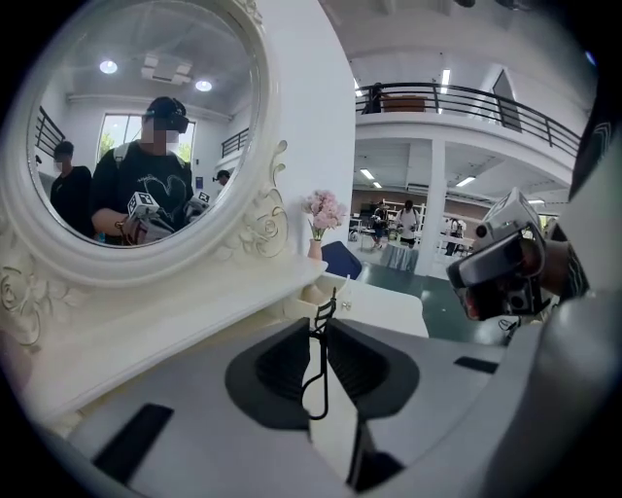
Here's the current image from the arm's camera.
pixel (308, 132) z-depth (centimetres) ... 45.4
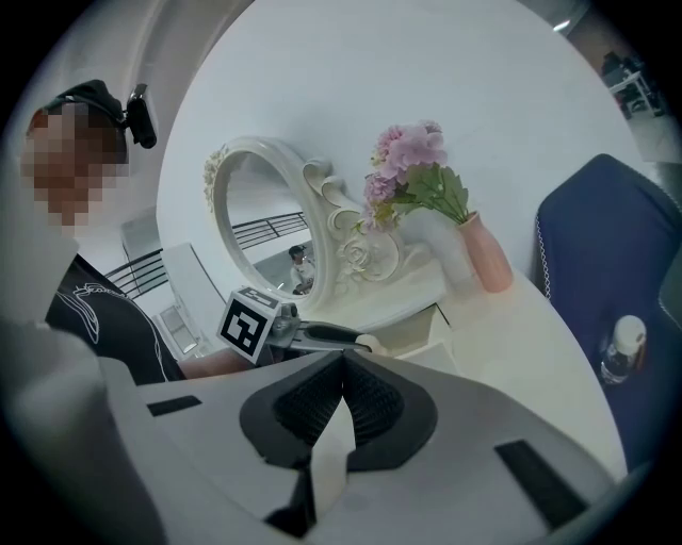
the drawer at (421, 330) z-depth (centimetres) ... 23.1
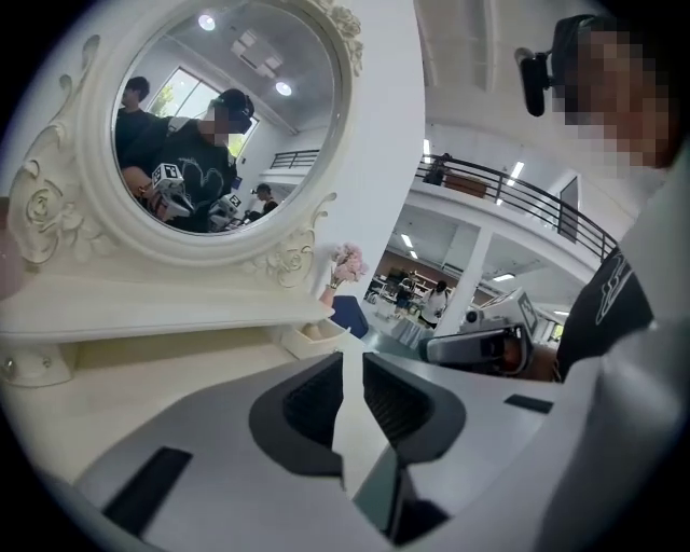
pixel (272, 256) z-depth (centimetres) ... 37.6
